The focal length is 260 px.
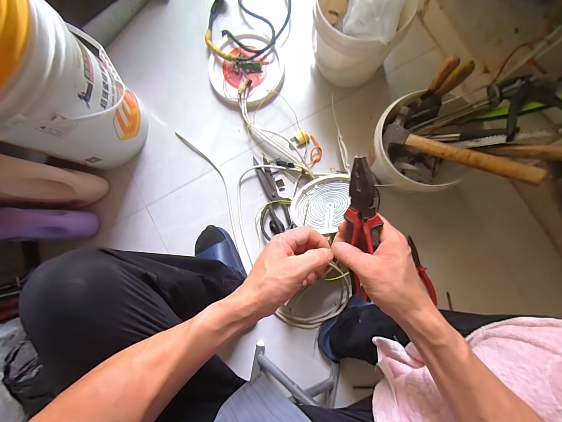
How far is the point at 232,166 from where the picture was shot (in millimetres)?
766

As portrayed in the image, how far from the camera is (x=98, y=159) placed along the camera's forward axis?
71.8 centimetres

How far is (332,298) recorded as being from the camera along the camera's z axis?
0.722 m

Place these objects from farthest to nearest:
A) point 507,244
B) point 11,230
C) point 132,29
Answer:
point 132,29 > point 507,244 > point 11,230

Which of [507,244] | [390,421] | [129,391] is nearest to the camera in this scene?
[129,391]

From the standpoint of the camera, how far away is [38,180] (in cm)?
63.2

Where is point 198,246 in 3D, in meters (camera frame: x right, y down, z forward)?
(-0.229, 0.100, 0.725)

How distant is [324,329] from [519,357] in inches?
17.58

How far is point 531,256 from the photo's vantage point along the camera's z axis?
69.4 centimetres

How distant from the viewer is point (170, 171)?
0.783m

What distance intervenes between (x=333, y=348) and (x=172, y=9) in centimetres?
109.8

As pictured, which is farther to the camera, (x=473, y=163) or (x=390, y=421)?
(x=473, y=163)

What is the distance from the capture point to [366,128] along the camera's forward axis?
2.433 feet

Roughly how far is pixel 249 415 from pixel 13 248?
0.837 meters

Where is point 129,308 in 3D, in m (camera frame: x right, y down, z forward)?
(-0.182, 0.116, 0.312)

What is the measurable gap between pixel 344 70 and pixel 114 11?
70.8 centimetres

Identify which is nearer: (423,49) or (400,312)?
(400,312)

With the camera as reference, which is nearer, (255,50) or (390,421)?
(390,421)

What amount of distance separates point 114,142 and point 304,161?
1.680 feet

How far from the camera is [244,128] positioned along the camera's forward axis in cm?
77.0

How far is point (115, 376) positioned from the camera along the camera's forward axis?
0.854 ft

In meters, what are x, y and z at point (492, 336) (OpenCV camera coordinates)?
(0.277, 0.164, 0.341)
